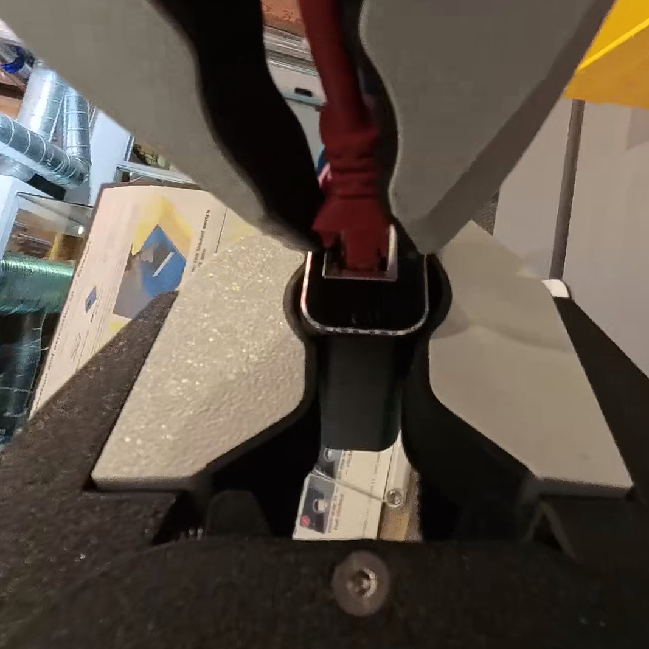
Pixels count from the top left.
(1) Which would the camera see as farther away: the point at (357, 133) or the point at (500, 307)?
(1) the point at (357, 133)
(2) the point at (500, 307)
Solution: 2
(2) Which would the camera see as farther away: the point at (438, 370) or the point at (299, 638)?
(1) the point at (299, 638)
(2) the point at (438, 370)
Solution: 2
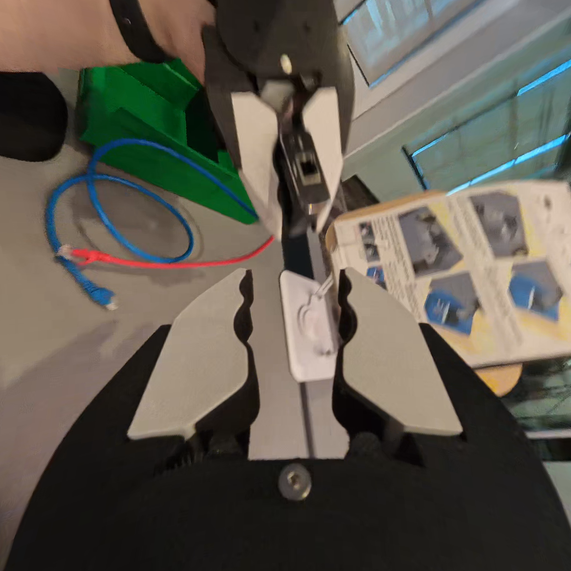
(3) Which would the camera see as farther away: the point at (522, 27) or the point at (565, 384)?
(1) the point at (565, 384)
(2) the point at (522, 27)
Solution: 1
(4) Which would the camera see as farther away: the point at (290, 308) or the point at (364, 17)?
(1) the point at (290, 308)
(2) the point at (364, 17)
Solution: 2
